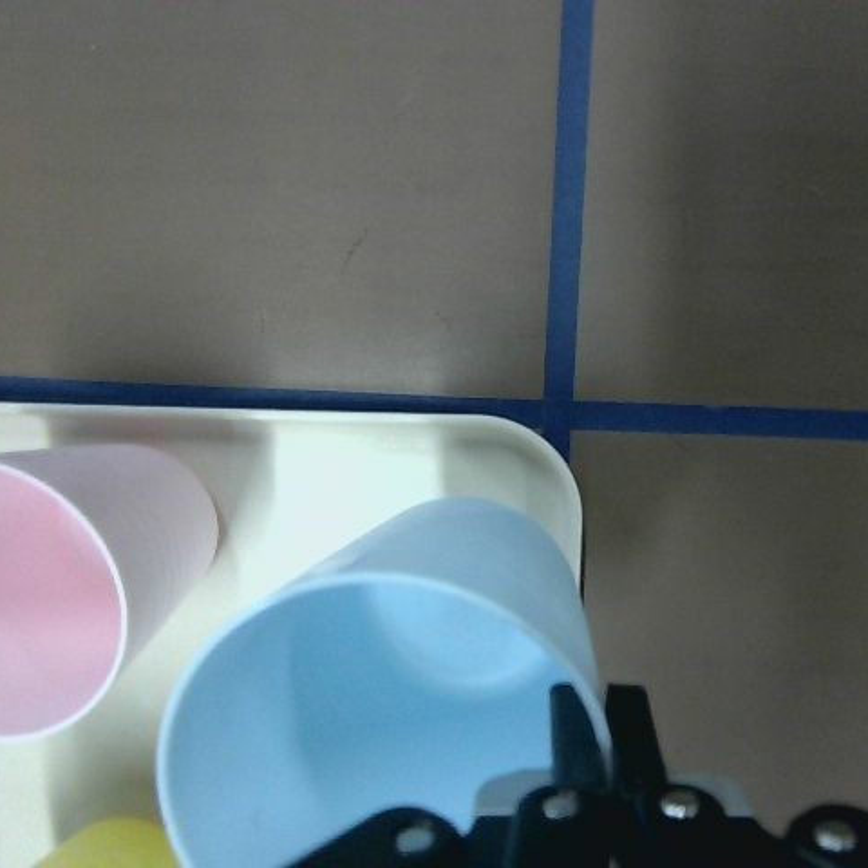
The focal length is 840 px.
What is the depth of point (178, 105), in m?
0.267
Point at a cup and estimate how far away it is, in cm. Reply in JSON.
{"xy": [53, 559], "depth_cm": 27.7}
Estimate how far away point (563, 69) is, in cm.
26.3
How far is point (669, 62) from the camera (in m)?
0.262
